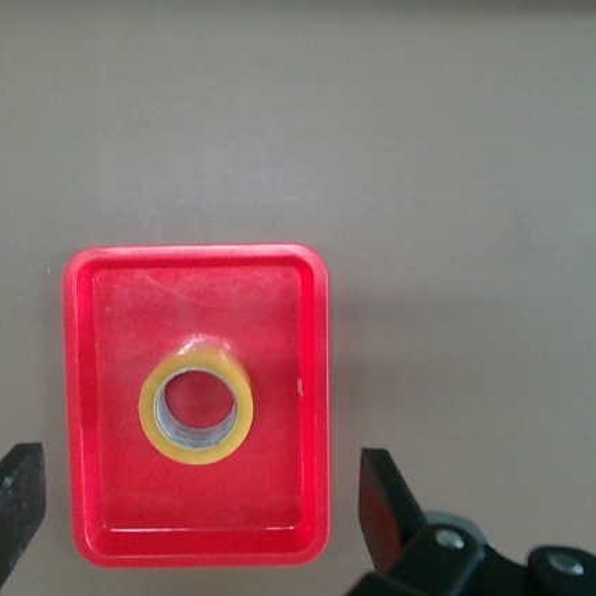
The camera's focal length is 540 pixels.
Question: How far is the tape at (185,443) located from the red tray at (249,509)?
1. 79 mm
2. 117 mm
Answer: 2

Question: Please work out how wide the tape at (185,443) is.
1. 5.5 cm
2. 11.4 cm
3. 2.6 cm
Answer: 2

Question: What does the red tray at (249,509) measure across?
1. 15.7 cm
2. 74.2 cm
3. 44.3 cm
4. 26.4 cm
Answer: 4

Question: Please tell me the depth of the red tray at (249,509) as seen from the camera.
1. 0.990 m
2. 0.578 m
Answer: 2

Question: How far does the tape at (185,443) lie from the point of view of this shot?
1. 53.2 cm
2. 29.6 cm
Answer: 1

